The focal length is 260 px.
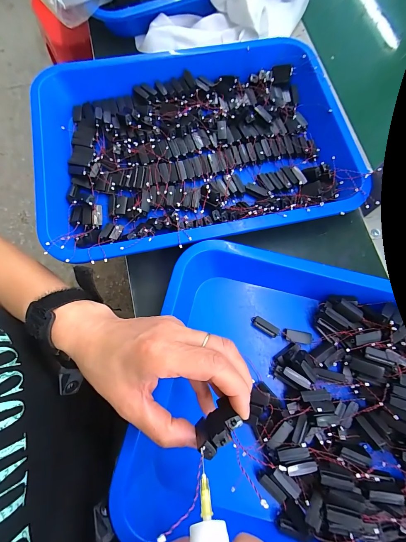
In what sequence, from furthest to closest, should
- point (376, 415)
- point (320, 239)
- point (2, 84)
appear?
point (2, 84), point (320, 239), point (376, 415)

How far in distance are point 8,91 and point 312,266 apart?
1562 millimetres

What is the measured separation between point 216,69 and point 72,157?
23.0 cm

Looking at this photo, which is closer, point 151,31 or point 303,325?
point 303,325

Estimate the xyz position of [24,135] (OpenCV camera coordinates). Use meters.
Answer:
(-0.793, -0.599, 1.155)

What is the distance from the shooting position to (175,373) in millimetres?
172

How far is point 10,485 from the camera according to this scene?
187mm

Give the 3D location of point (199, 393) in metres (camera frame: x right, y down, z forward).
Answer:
(-0.003, 0.102, 0.217)

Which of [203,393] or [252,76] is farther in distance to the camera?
[252,76]

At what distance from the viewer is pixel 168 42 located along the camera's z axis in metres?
0.391

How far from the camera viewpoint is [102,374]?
19.0cm

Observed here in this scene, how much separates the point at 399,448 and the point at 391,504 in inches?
1.76

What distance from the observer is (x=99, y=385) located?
7.58 inches

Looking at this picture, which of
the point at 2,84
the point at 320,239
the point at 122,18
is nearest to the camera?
the point at 320,239

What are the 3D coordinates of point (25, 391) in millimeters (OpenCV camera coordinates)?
(-147, 100, 215)

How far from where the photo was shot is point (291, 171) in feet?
1.085

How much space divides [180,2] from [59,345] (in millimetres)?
478

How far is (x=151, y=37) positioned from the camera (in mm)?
383

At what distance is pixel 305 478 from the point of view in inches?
9.47

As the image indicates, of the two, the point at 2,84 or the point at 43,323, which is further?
the point at 2,84

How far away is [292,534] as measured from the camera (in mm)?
229

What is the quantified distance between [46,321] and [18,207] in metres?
1.146

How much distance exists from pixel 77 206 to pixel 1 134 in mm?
1268
